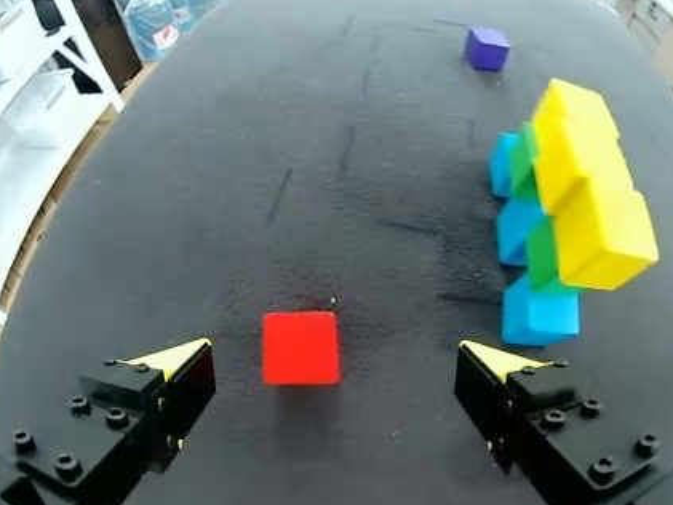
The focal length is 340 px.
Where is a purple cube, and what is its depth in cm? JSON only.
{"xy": [486, 51], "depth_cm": 24.7}
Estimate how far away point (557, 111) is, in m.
0.119
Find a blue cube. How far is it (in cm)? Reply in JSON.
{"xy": [518, 216], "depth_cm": 15.9}
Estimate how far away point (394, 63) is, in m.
0.268
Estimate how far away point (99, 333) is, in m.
0.158
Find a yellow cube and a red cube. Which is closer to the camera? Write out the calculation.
Yellow cube: at (603, 224), depth ≈ 8.5 cm
Red cube: at (298, 339), depth ≈ 13.2 cm
Depths: 8.5 < 13.2
Answer: yellow cube
